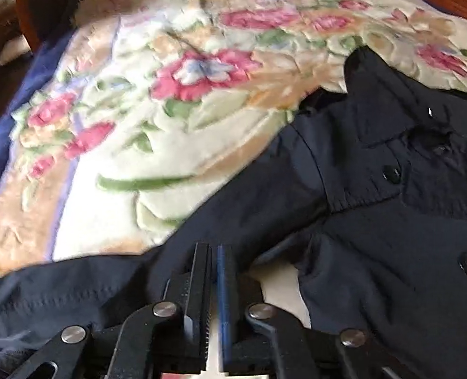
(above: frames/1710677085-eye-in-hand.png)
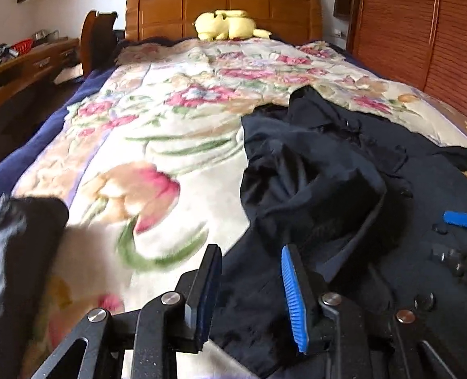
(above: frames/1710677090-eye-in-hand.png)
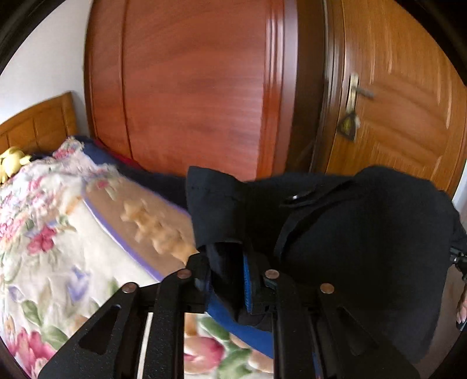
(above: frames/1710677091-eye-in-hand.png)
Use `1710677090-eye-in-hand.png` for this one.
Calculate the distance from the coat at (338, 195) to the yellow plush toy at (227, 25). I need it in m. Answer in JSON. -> {"answer_m": 1.513}
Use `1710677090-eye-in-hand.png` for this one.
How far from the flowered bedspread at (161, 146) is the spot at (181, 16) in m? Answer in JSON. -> {"answer_m": 1.553}
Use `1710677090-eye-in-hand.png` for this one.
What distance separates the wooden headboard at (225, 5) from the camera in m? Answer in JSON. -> {"answer_m": 1.458}
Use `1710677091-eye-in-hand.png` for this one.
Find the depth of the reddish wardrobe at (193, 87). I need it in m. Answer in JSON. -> {"answer_m": 0.474}
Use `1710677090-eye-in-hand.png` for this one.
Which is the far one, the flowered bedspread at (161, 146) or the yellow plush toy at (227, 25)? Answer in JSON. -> {"answer": "yellow plush toy"}
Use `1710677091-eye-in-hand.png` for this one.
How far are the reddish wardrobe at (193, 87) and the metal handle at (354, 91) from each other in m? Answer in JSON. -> {"answer_m": 0.733}
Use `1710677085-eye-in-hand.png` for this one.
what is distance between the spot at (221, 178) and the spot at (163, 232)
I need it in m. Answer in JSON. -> {"answer_m": 0.094}
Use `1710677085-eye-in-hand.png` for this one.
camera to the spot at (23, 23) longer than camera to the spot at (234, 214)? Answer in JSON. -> {"answer": true}
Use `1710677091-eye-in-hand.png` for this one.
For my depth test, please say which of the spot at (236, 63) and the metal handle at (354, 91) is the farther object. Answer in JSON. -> {"answer": "metal handle at (354, 91)"}
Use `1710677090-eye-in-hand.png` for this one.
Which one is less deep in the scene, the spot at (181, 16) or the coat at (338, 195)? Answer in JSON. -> {"answer": "coat at (338, 195)"}
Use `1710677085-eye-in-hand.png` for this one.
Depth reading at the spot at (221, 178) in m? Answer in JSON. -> {"answer_m": 0.347}
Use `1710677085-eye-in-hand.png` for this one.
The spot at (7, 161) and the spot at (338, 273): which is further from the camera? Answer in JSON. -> {"answer": "spot at (7, 161)"}
